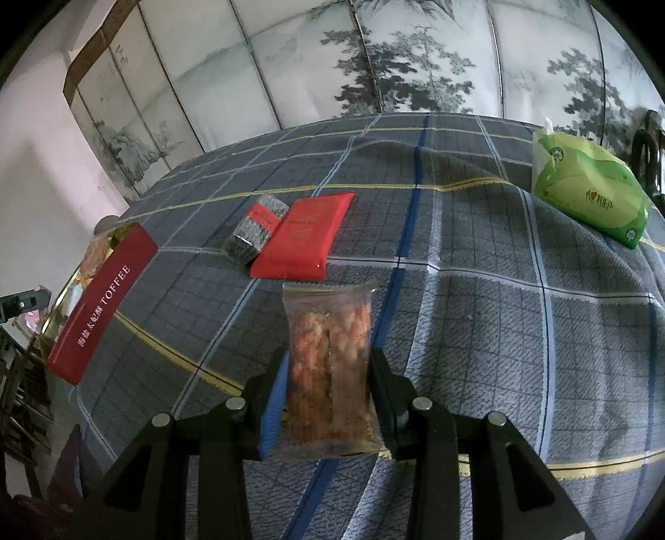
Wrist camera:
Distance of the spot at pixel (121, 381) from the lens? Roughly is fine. Somewhere near 17 cm.
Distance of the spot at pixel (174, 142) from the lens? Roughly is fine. Somewhere near 122 cm.
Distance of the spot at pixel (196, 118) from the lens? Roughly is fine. Somewhere near 104 cm.
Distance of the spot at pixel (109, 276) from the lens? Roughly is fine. Somewhere near 23 cm.
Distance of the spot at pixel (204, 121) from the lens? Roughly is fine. Somewhere near 105 cm.
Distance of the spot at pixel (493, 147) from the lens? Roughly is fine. Somewhere near 28 cm.
